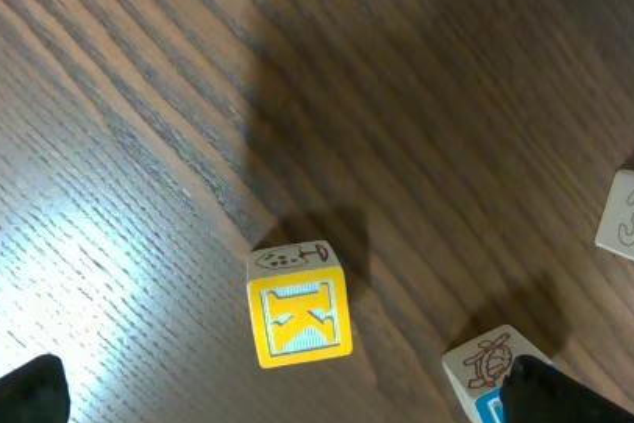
Query: in this photo, which way does the white cube located at [477, 362] have to slide to end up at the wooden cube located at [297, 291]: right or left?
Result: left
Query: Would the gripper's fingertips be past the wooden cube located at [297, 291] after a 4 centimetres push forward? Reply YES or NO.
Result: NO
Query: which way does the wooden cube located at [297, 291] move in the image to get to the white cube located at [477, 362], up or down?
Result: down
Query: Does moving the gripper forward 4 centimetres result in the fingertips stopping short of the white cube located at [477, 362]? Reply YES or NO.
Result: YES
